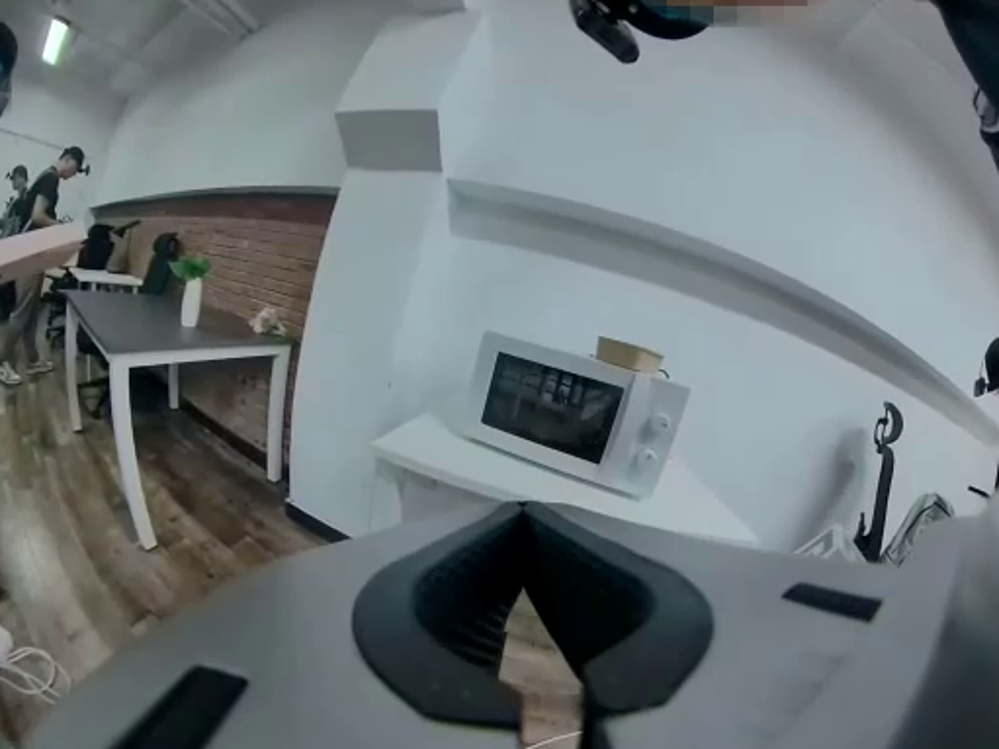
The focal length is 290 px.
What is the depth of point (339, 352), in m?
0.940
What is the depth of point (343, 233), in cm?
91.2
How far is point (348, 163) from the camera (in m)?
0.892
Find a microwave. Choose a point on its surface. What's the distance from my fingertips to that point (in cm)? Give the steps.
Where the fingertips would meet: pixel (539, 497), depth ≈ 11.0 cm
Microwave: pixel (581, 415), depth ≈ 57.2 cm
Forward = object depth - fingertip depth = 57.2 - 11.0 = 46.2 cm
Right of the fingertips ≈ 11.5 cm
Down from the fingertips ≈ 5.4 cm
Distance = √(forward² + right² + down²) = √(46.2² + 11.5² + 5.4²) = 47.9 cm
